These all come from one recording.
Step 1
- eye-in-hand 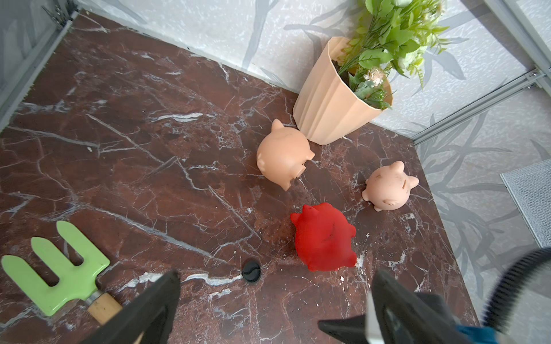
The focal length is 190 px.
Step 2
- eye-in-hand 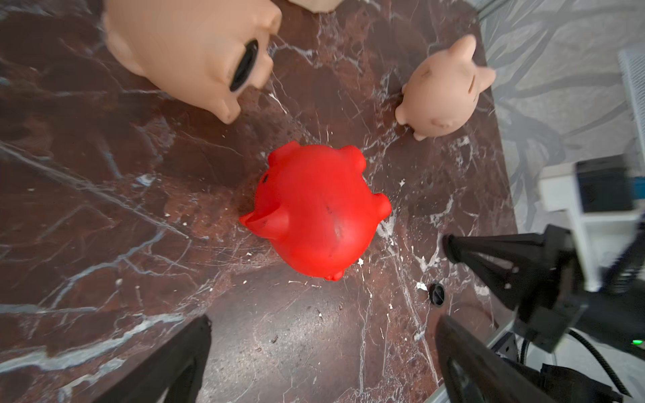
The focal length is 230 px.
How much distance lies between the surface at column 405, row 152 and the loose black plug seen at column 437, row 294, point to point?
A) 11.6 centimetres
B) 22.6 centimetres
B
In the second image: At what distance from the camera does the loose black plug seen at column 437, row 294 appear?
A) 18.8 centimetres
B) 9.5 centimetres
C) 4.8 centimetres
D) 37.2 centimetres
D
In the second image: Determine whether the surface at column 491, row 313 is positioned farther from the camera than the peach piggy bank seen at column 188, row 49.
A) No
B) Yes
B
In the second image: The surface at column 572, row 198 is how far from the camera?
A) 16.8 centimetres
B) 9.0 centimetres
A
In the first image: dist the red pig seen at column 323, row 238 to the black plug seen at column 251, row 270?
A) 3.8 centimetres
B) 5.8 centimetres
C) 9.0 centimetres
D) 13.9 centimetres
D
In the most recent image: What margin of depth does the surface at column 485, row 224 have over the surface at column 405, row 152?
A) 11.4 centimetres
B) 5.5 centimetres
A
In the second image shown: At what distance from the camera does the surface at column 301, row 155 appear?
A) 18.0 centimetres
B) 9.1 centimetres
A
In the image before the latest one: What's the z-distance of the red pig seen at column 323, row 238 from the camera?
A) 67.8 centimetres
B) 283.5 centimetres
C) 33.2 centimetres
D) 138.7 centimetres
C
